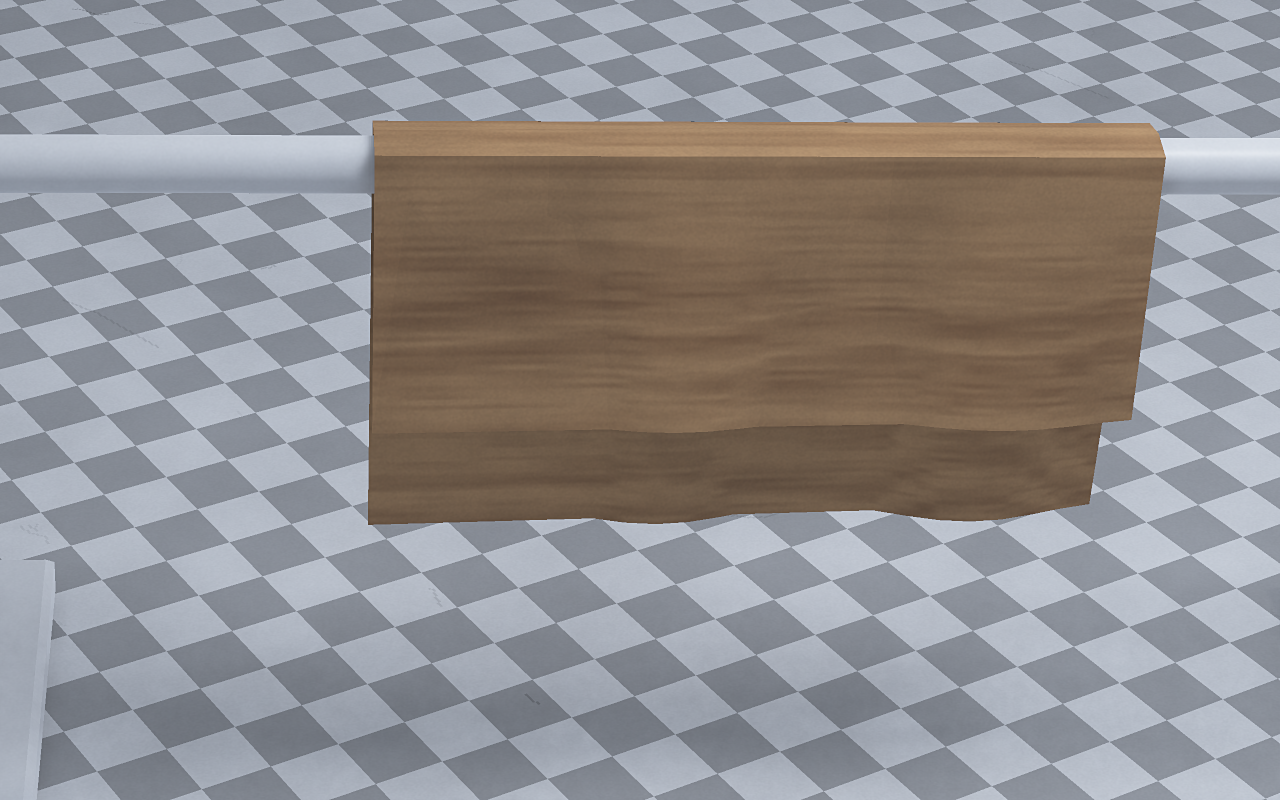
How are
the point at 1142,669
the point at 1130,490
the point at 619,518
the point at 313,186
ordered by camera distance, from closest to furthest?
1. the point at 313,186
2. the point at 619,518
3. the point at 1142,669
4. the point at 1130,490

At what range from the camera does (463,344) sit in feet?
2.554

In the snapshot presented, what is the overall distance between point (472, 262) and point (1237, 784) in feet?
0.778

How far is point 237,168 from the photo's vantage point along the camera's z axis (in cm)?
75.8

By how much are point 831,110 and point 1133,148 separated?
1.319 ft

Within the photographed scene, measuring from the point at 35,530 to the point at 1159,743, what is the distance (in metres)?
0.294

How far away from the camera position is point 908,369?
0.793m

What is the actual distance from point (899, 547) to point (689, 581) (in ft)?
0.195

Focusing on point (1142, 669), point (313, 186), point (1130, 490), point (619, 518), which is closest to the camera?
point (313, 186)

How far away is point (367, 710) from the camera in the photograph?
87.4 cm

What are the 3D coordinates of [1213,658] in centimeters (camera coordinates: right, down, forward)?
(14.5, 6.6, 91.1)

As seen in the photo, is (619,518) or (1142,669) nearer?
(619,518)

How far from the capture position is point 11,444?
97.2 centimetres

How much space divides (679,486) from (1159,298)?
0.954 ft

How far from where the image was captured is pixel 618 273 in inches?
30.49

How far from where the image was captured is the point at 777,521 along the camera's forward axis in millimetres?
957

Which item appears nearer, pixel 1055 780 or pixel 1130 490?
pixel 1055 780

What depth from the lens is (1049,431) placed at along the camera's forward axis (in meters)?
0.831

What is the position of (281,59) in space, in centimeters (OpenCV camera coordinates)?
(-11.8, -11.2, 118.6)

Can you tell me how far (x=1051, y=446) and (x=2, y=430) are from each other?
305mm

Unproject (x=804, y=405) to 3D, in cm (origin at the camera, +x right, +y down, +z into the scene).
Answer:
(3.6, 0.1, 79.5)

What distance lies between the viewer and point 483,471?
821 mm

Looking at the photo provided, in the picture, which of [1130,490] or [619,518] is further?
[1130,490]
